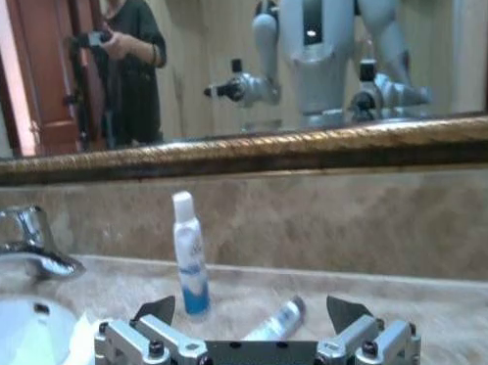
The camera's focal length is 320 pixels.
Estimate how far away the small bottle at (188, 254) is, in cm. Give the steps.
True span ≈ 3.7 cm
Opposite edges: (177, 256), (203, 252)
Span in the image = √((203 − 177)² + (256 − 252)²) = 26 px
Depth = focal length × true span / span in the image = 320 × 3.7 / 26 = 45.5 cm
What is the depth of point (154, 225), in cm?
62.7
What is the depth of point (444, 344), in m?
0.361
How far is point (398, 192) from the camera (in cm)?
45.5
